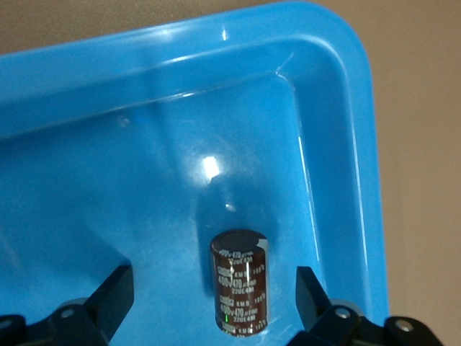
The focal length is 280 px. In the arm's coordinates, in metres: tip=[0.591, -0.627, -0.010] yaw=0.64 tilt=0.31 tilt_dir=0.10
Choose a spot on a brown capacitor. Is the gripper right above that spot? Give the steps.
Brown capacitor: at (238, 282)
Going straight down, the gripper lands at: (215, 281)
Error right in the picture ≈ 0.005 m
Error up in the picture ≈ 0.020 m
Picture right, in the arm's axes = (cos(yaw), sin(yaw)) = (cos(0.64), sin(0.64)) = (0.802, 0.597)
Picture up, in the arm's axes = (-sin(yaw), cos(yaw)) = (-0.597, 0.802)
Move = error right · picture right + error up · picture up = 0.005 · (0.802, 0.597) + 0.020 · (-0.597, 0.802) = (-0.008, 0.019) m
New position = tip + move = (0.591, -0.627) + (-0.008, 0.019) = (0.583, -0.608) m
Distance to move = √((-0.008)² + 0.019²) = 0.021 m
Lined up (within 0.02 m)? 0.021 ≥ 0.02, so no
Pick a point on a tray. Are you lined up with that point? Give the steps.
Tray: at (364, 144)
Going straight down, the gripper lands at: (215, 281)
Error right in the picture ≈ 0.066 m
Error up in the picture ≈ 0.082 m
Picture right, in the arm's axes = (cos(yaw), sin(yaw)) = (cos(0.64), sin(0.64)) = (0.802, 0.597)
Picture up, in the arm's axes = (-sin(yaw), cos(yaw)) = (-0.597, 0.802)
Move = error right · picture right + error up · picture up = 0.066 · (0.802, 0.597) + 0.082 · (-0.597, 0.802) = (0.004, 0.105) m
New position = tip + move = (0.591, -0.627) + (0.004, 0.105) = (0.595, -0.522) m
Distance to move = √(0.004² + 0.105²) = 0.105 m
Lined up (within 0.02 m)? 0.105 ≥ 0.02, so no
